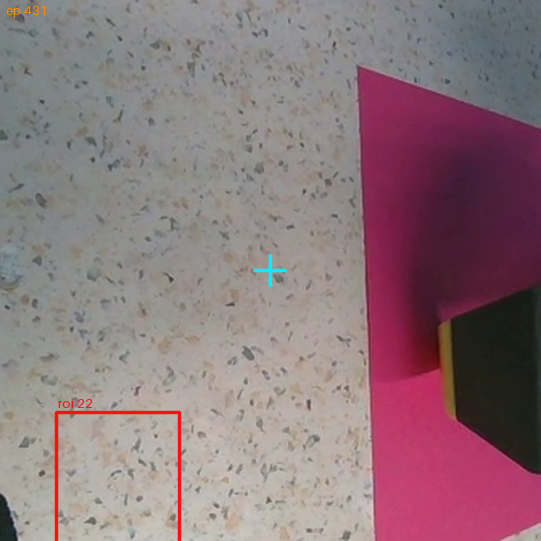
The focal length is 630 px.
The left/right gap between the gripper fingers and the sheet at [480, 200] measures 7.3 cm right.
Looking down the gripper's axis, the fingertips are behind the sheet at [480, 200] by 19.8 cm.
